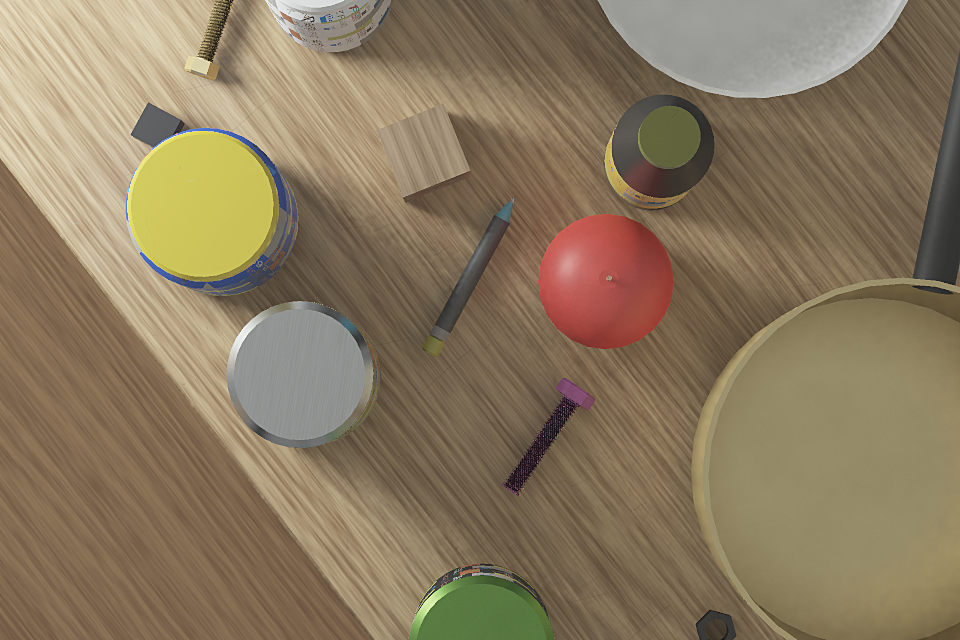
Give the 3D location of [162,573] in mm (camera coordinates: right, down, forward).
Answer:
(-260, 207, 2253)

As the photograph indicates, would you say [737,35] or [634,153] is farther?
[737,35]

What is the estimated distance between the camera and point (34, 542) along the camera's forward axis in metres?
2.253

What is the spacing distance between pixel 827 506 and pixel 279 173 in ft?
1.140

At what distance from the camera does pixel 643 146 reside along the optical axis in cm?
134.7

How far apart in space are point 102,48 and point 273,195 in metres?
0.178

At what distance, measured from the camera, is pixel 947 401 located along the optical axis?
1490mm

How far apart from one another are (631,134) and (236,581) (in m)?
0.970

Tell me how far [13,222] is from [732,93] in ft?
3.162

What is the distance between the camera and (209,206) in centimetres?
138.2

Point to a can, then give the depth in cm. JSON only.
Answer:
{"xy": [303, 375], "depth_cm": 138.5}

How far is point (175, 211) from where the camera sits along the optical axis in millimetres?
1381

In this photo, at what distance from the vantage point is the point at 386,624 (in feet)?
4.891

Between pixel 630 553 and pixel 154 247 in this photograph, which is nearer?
pixel 154 247

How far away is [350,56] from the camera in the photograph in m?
1.500

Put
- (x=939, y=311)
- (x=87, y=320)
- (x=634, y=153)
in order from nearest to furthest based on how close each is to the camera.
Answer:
1. (x=634, y=153)
2. (x=939, y=311)
3. (x=87, y=320)

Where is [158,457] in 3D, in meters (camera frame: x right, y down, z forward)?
(-0.263, 0.113, 2.256)

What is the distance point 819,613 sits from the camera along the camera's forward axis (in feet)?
4.878

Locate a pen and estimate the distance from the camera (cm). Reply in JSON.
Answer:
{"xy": [468, 280], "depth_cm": 148.7}
